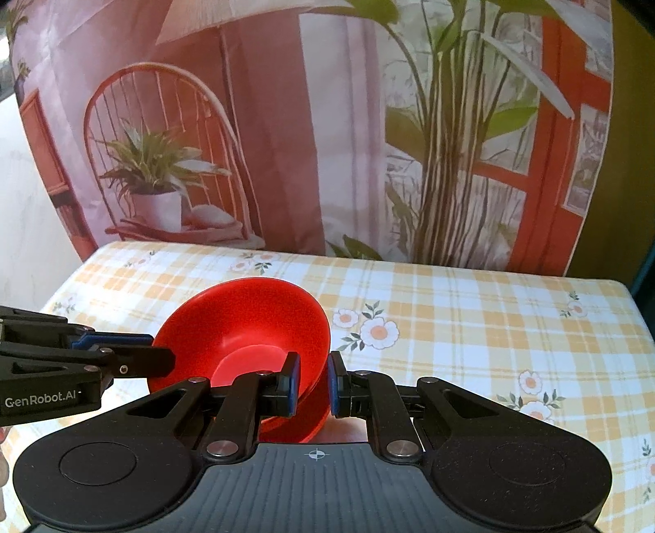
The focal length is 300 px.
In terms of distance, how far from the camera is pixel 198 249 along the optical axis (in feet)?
1.541

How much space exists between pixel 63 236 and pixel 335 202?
967 mm

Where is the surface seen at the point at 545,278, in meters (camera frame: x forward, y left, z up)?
(0.338, -0.325, 0.014)

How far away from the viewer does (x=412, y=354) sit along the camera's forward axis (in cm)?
28.3

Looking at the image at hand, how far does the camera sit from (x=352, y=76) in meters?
0.304

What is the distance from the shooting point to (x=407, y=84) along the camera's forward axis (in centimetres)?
29.0

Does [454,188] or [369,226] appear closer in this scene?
[454,188]

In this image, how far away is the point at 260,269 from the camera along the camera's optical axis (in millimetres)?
407

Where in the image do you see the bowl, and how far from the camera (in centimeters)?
[245, 324], 21.6 centimeters

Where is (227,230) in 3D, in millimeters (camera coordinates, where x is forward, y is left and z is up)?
(545, 160, 107)

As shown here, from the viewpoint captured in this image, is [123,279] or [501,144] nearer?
[501,144]

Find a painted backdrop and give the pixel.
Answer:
(286,144)

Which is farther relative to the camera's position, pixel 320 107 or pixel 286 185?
pixel 286 185

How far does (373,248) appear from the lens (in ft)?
1.558

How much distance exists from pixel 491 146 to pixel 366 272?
0.232 m

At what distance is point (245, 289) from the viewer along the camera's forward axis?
20.7cm

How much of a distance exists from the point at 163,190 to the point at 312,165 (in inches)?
11.94

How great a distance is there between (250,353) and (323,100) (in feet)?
1.037

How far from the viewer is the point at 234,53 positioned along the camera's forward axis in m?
0.311
